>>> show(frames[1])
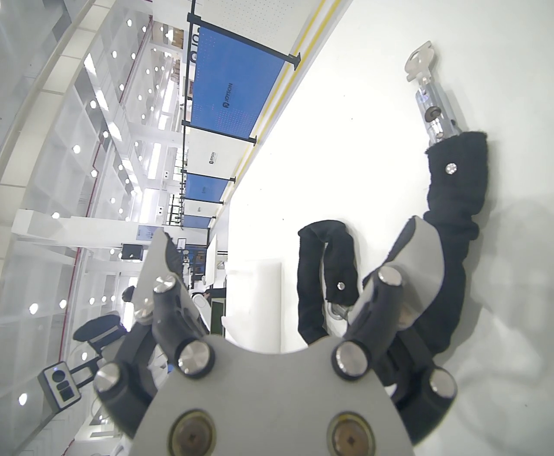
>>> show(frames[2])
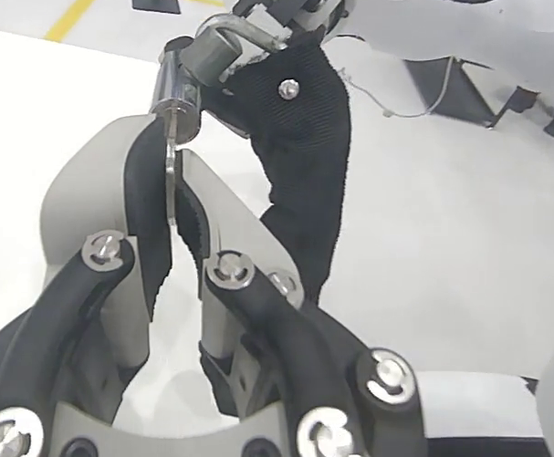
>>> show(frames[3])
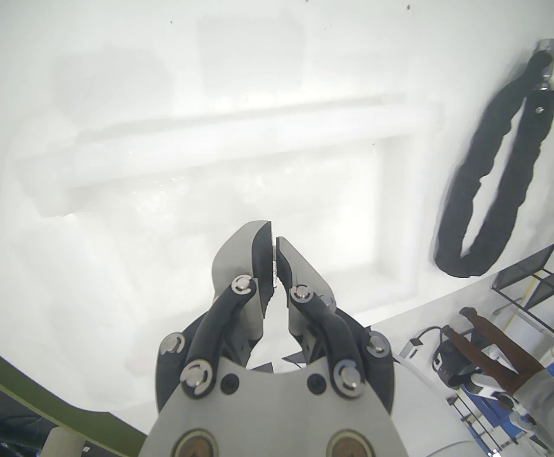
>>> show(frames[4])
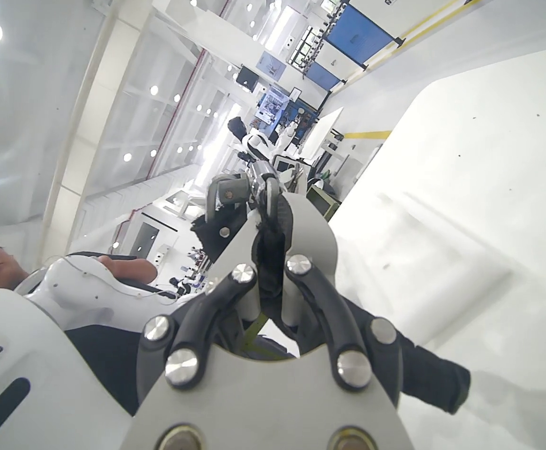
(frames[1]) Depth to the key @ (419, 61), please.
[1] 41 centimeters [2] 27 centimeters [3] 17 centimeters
3
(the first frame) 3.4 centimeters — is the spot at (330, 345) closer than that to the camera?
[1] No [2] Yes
1
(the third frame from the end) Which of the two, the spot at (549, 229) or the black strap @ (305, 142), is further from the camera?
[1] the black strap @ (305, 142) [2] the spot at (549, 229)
2
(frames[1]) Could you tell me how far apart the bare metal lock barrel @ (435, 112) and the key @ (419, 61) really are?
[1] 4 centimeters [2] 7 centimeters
2
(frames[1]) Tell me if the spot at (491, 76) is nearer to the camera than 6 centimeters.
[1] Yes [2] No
2
